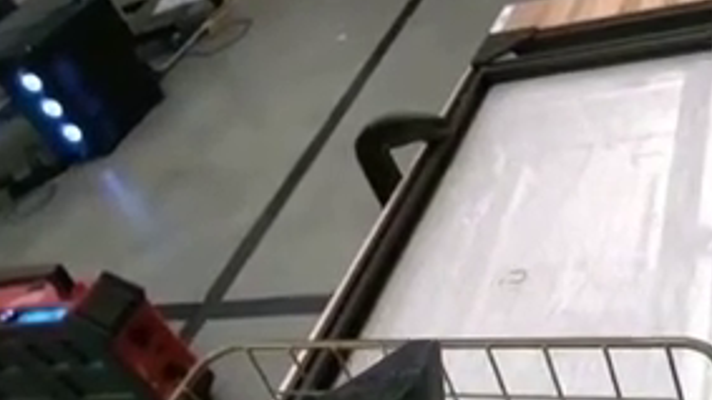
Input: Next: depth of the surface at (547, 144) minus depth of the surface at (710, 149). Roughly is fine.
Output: 110mm.
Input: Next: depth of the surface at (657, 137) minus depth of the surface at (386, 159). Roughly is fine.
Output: -152mm.
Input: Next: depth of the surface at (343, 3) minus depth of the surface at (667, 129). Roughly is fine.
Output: 3352mm.
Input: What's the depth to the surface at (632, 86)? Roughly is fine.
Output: 725mm.
